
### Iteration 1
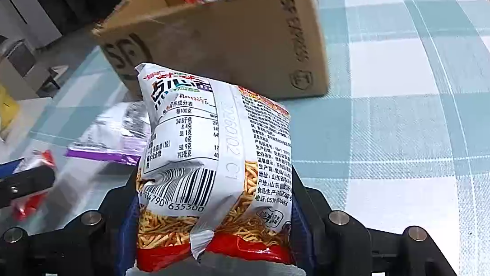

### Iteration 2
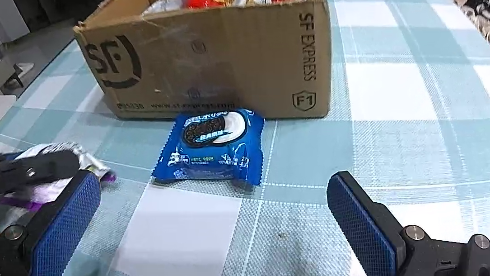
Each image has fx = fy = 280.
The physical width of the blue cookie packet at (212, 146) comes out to 4.8 cm.
